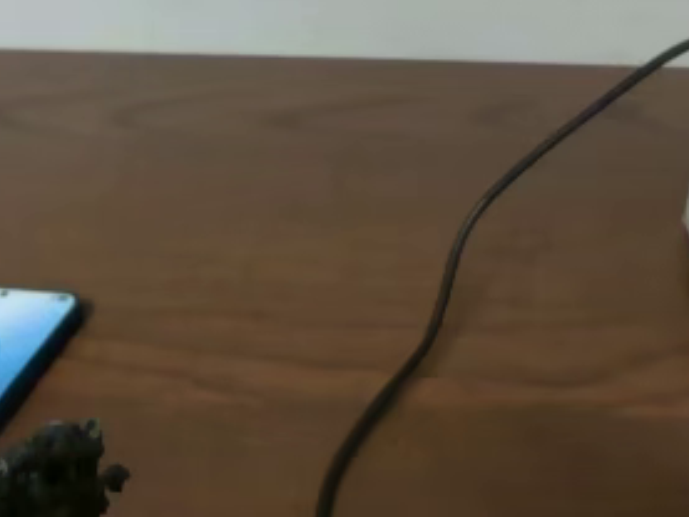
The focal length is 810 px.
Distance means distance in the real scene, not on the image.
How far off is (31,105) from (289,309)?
0.293 m

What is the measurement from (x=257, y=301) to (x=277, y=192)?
0.097 metres

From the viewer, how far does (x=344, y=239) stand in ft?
1.399

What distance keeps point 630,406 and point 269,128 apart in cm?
30.3

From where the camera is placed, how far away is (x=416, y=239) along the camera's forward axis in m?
0.422

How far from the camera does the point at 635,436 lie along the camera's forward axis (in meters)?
0.306

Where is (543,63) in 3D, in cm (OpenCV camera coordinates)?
(15.3, -15.0, 59.8)

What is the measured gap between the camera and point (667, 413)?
0.314 metres

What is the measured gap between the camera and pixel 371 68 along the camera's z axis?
603 mm

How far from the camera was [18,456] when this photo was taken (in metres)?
0.091

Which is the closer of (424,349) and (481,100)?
(424,349)

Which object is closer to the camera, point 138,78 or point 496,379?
point 496,379

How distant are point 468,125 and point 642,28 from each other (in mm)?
171

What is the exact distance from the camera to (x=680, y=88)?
555 millimetres

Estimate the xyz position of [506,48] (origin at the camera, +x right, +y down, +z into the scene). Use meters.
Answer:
(0.124, -0.160, 0.596)

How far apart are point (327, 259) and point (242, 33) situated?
0.281 m

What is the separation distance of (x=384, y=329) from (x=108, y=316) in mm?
125

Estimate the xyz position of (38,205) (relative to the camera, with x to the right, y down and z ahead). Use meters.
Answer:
(-0.165, -0.031, 0.471)

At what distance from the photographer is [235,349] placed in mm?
365

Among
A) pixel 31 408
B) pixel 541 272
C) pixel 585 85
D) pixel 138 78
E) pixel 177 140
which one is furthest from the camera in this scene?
pixel 138 78

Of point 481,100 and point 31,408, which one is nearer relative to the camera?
point 31,408

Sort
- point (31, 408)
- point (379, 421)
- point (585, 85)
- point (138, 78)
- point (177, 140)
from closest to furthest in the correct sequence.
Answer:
1. point (379, 421)
2. point (31, 408)
3. point (177, 140)
4. point (585, 85)
5. point (138, 78)

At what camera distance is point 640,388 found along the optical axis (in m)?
0.326
